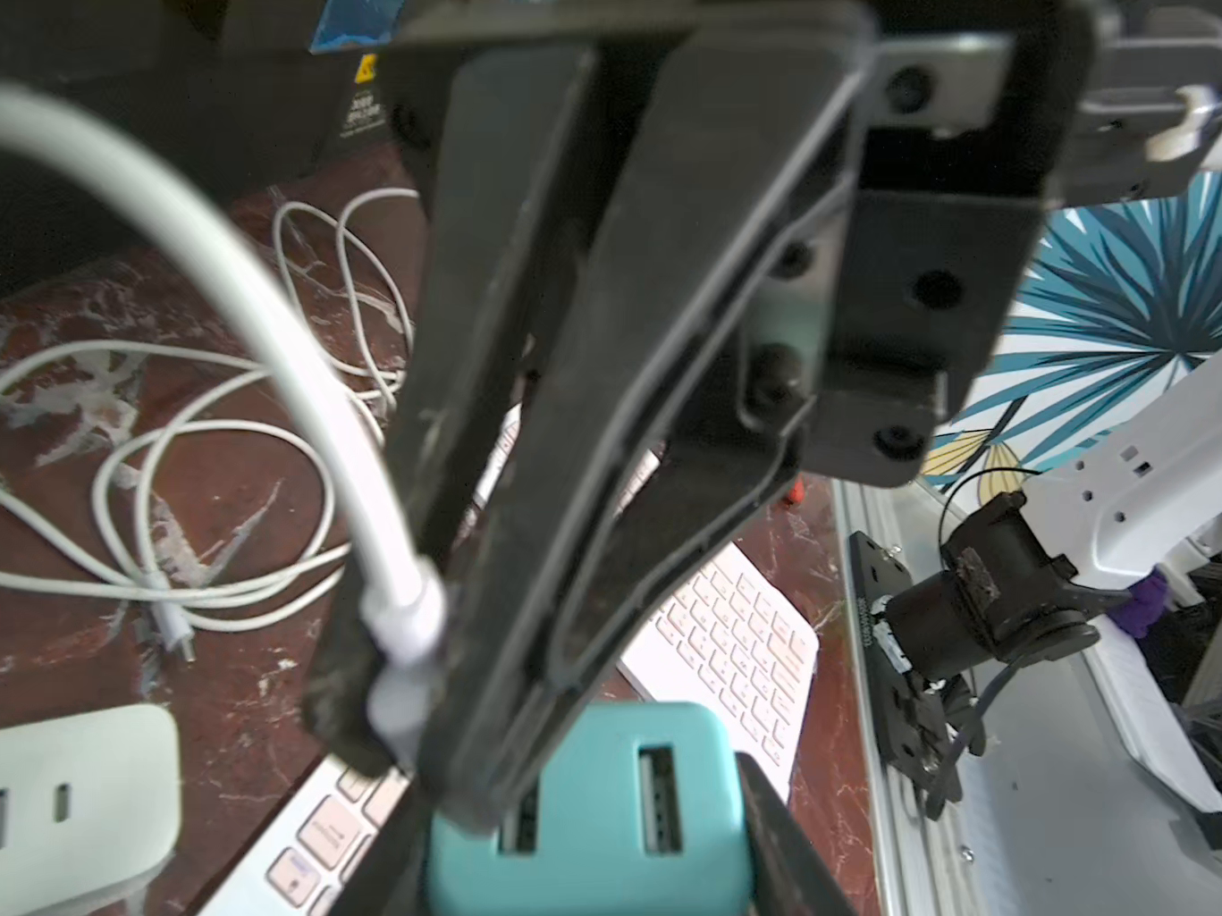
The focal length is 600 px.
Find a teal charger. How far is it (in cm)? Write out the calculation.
Pixel: (602, 794)
Endpoints: (431, 839), (749, 839)
Size in the image = 749 − 431 = 318 px
Real size ≈ 3.9 cm
Depth = focal length × real size ÷ size in the image = 600 × 3.9 ÷ 318 = 7.4 cm
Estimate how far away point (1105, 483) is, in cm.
33.8
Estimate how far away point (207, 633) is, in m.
0.210
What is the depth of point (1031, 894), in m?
0.398
